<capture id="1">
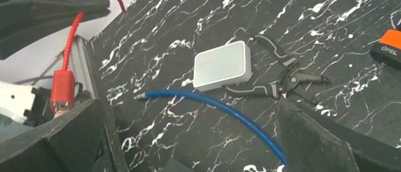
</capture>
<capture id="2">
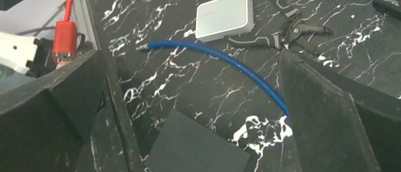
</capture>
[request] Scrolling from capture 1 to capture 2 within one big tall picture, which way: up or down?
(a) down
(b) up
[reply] a
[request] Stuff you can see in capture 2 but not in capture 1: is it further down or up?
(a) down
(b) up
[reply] a
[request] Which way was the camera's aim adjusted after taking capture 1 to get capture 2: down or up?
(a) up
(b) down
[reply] b
